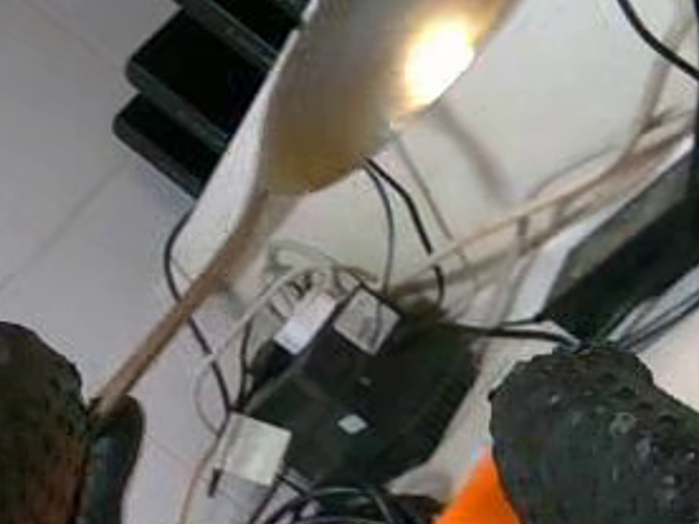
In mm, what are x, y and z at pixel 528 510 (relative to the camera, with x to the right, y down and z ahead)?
(17, 24, 97)

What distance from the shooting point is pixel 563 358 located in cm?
9.7

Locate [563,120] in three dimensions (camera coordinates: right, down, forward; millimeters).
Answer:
(114, -77, 575)

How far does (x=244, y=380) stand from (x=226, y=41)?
257 mm

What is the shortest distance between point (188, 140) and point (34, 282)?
20.2cm

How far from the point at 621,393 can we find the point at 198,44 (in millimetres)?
718

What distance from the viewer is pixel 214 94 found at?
76.5 centimetres

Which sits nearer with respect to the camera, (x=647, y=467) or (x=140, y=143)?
(x=647, y=467)

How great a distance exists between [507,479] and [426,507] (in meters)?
0.488

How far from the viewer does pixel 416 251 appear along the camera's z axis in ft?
2.402

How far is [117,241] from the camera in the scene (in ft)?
2.998

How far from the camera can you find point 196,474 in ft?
2.695

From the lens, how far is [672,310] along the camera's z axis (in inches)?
19.40

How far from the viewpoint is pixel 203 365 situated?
85.9 centimetres

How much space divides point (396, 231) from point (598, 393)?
2.104ft

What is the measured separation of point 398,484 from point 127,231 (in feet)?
1.275

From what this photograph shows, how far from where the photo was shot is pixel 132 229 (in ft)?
3.022

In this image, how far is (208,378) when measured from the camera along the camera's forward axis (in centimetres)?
87.0

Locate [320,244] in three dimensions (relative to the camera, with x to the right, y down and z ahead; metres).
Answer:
(-0.025, -0.013, 0.803)
